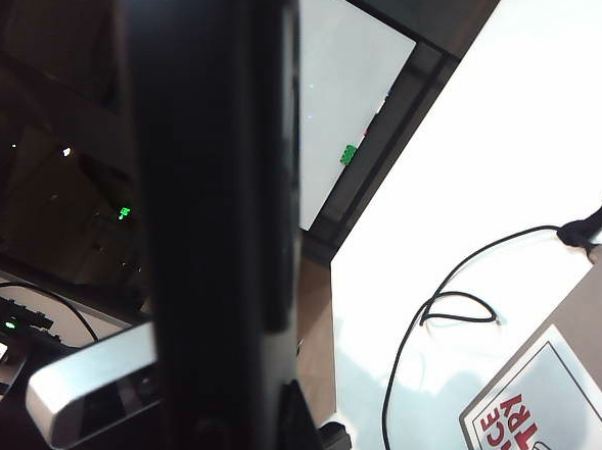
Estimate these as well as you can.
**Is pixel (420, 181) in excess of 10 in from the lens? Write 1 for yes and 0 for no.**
1

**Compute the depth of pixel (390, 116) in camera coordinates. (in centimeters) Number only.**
266.3

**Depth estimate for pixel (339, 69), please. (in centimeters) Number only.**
257.4

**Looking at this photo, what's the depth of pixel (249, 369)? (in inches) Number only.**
2.5

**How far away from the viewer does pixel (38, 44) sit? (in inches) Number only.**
111.9

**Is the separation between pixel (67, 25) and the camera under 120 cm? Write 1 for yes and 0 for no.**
0

